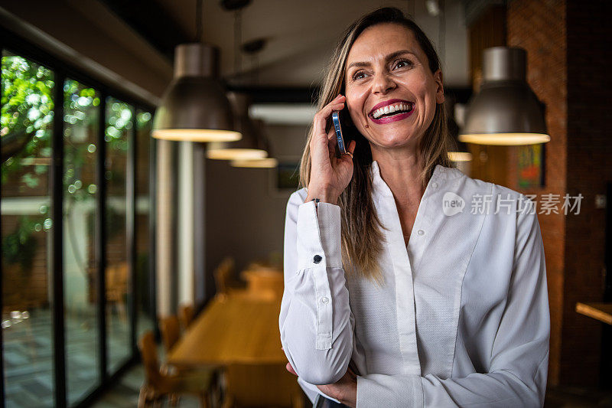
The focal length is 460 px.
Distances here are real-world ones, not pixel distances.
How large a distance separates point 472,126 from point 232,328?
2.44 m

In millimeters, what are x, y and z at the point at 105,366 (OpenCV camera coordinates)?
(-1829, 1483, 4242)

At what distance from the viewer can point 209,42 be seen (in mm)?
4289

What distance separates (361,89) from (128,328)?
15.7ft

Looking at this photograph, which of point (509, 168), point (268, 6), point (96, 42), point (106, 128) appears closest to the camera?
point (509, 168)

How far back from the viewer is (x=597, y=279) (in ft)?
3.34

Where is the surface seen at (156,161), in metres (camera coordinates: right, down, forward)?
(-1.88, -0.53, 5.84)

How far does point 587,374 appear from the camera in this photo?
104 cm

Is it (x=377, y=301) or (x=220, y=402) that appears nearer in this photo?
(x=377, y=301)

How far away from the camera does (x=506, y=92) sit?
1.57 m

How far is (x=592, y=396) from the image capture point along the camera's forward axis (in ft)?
3.49

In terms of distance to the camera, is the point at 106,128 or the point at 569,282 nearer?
the point at 569,282

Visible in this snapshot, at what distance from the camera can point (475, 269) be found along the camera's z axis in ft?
3.08

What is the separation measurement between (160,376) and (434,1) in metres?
2.90

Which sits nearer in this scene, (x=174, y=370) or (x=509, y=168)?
(x=509, y=168)

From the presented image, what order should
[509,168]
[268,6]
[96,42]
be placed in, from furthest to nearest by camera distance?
1. [96,42]
2. [268,6]
3. [509,168]

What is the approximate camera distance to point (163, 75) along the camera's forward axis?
5.21 meters

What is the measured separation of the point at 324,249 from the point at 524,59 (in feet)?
3.51

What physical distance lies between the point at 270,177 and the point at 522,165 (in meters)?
7.72

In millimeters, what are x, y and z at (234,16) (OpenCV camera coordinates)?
(-504, -1320, 3268)

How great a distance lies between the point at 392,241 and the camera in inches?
38.6

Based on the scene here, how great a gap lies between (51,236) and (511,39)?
121 inches

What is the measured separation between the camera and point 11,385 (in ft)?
8.95
